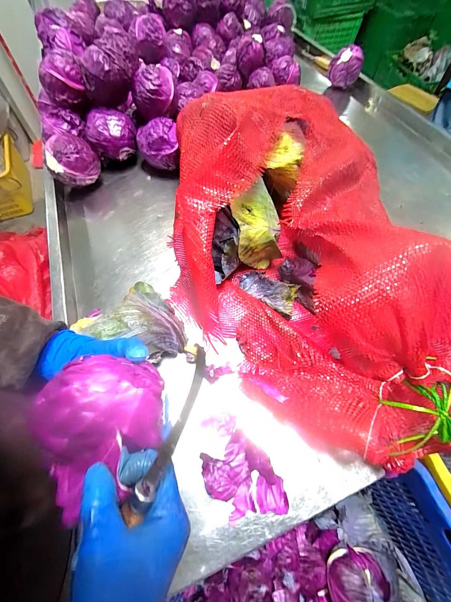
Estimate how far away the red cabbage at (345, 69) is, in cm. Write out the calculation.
Edge pixels: (344, 47), (344, 89)
Actual size ~ 18.1 cm
Size in the image = 89 - 47 = 42 px
Focal length ~ 250 px
Depth = focal length * actual size / size in the image = 250 * 18.1 / 42 = 107.7 cm
